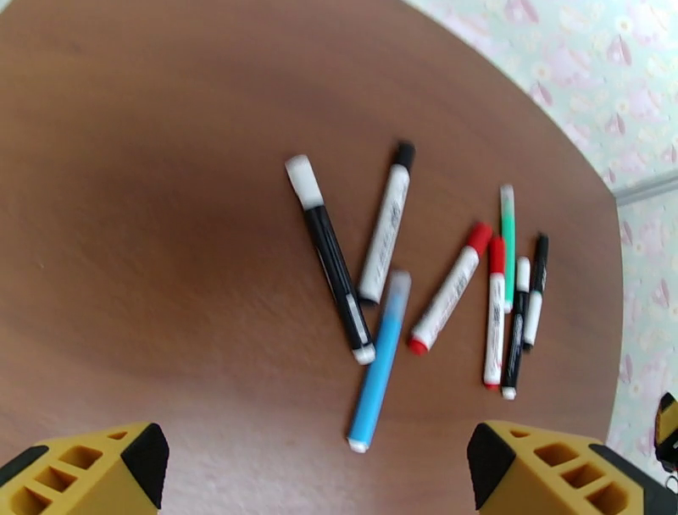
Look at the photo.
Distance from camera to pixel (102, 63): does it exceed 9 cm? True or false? True.
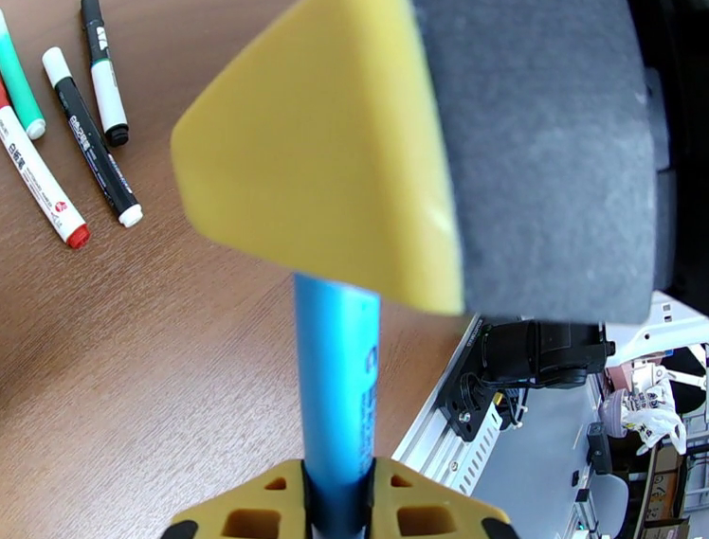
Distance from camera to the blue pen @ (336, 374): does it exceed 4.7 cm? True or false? True.
